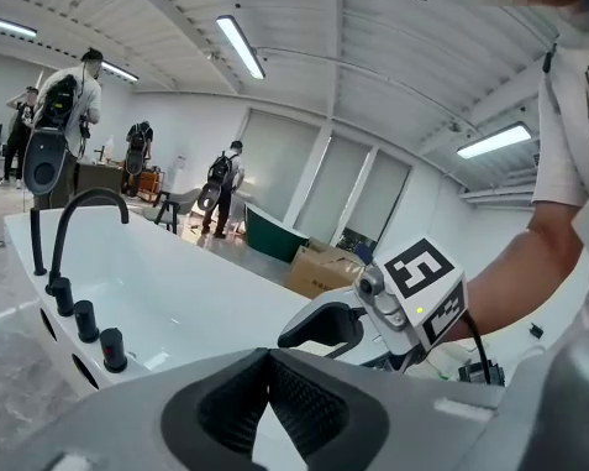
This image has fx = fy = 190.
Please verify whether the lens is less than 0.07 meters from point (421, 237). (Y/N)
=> N.
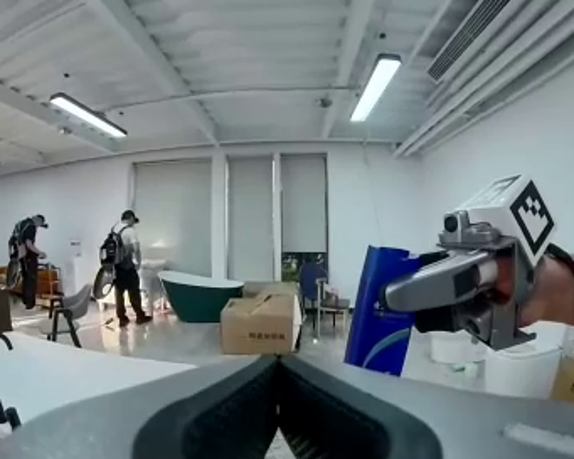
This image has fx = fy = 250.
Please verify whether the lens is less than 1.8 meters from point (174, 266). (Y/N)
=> N.
